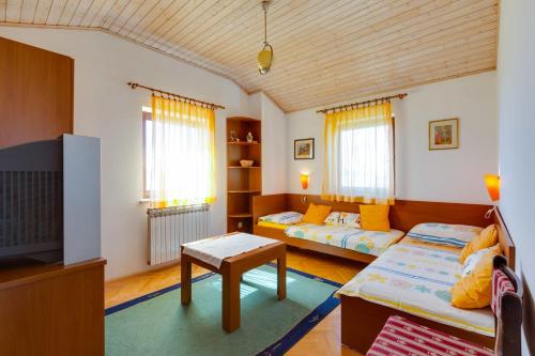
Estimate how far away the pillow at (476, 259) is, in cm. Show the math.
Endpoints: (489, 247), (462, 276)
Real span: about 28.2 cm
Apparent span = sqrt((489 - 462)^2 + (276 - 247)^2) = 40 px
Focal length: about 260 px
Depth = focal length * real span / apparent span = 260 * 28.2 / 40 = 183.3 cm
